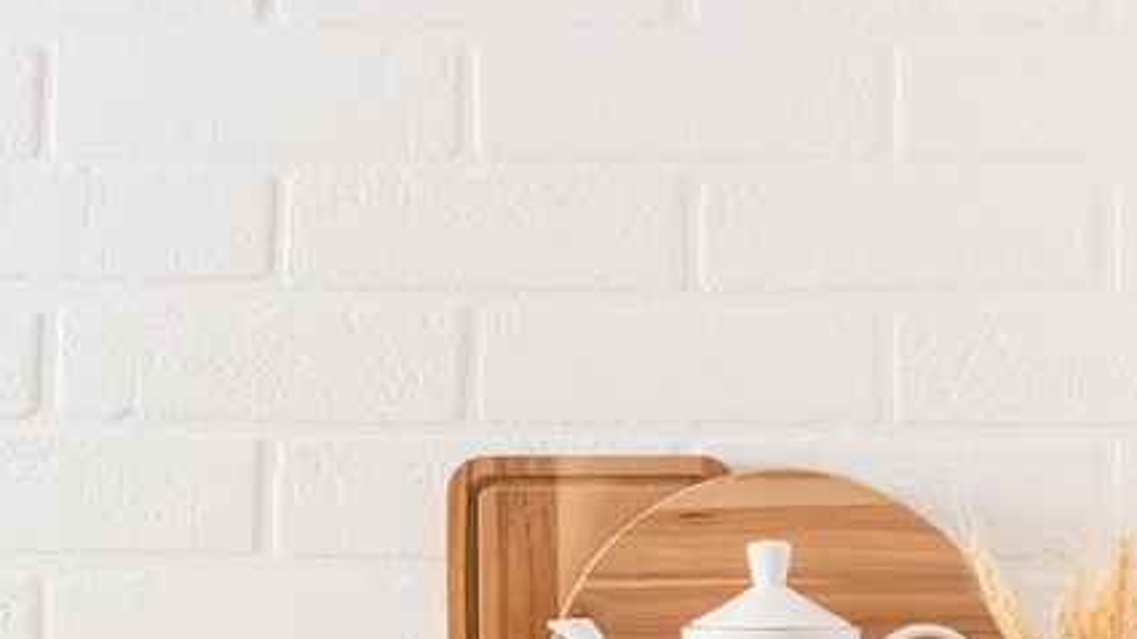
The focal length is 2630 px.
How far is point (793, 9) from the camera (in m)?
1.41
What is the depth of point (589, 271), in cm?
140.0
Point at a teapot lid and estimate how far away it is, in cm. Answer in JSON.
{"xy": [769, 597], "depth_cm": 126.4}
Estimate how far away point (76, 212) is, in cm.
139.6
